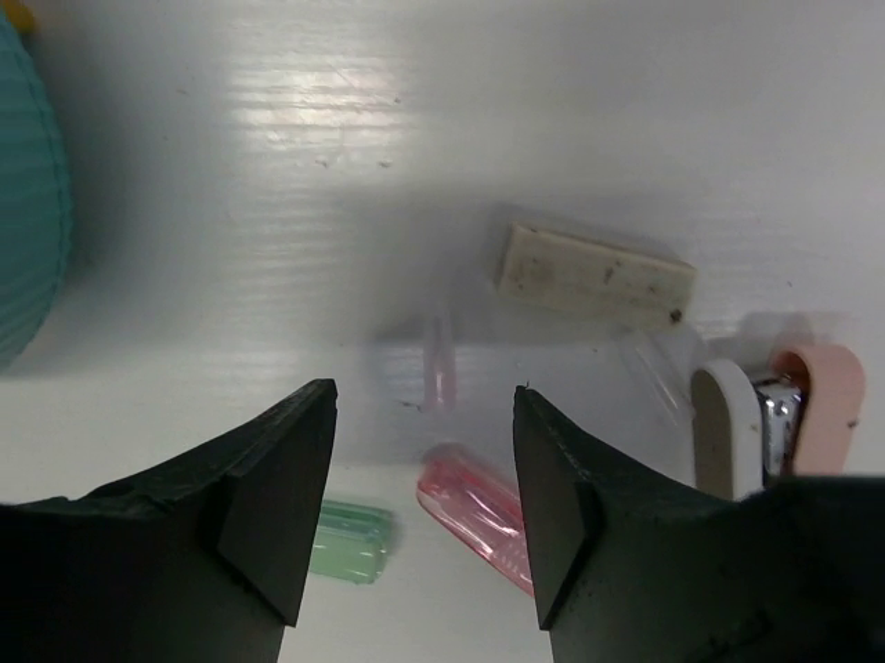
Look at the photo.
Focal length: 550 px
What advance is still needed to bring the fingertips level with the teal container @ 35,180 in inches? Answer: ~0.7 in
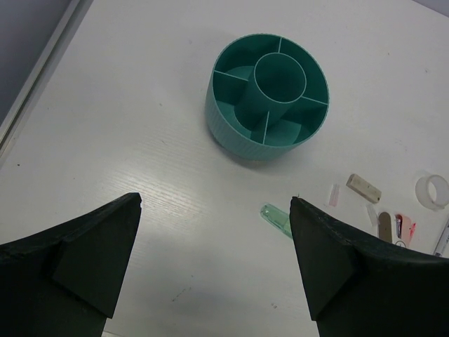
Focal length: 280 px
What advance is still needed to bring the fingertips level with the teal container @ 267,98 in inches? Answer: ~6.6 in
